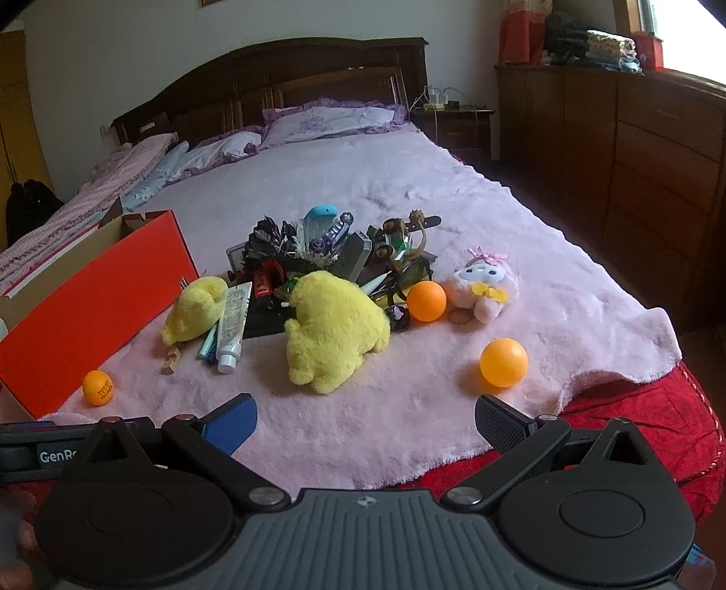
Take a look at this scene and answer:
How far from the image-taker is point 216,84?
1.561m

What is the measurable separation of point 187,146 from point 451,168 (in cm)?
163.4

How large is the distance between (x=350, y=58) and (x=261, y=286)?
1.910m

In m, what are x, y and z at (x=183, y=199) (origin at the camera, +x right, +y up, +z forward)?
(-0.642, 0.413, 1.004)

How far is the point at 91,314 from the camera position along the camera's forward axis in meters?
0.321

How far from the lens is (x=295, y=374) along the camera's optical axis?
274 mm

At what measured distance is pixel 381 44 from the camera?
1520mm

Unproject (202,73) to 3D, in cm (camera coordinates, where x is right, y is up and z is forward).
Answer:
(-102.7, 151.8, 150.2)

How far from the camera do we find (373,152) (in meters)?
1.052

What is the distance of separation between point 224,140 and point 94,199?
0.802 meters

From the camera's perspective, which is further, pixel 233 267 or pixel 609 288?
pixel 233 267

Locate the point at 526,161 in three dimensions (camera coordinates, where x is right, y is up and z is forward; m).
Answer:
(0.895, 0.886, 1.620)

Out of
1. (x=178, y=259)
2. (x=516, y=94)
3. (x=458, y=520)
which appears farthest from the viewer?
(x=516, y=94)

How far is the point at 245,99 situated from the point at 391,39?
3.114ft

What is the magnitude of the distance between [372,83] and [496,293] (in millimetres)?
1869

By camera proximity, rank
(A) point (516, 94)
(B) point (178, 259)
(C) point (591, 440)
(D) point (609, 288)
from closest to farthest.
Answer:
(C) point (591, 440) < (D) point (609, 288) < (B) point (178, 259) < (A) point (516, 94)

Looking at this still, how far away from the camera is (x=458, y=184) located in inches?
27.15

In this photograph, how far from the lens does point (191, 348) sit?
353 mm

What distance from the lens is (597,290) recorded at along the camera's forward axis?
0.347 metres

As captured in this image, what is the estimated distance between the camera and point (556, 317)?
314 mm

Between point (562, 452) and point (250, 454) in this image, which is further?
point (250, 454)

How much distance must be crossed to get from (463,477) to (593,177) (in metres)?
1.444

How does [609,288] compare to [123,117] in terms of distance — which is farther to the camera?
[123,117]
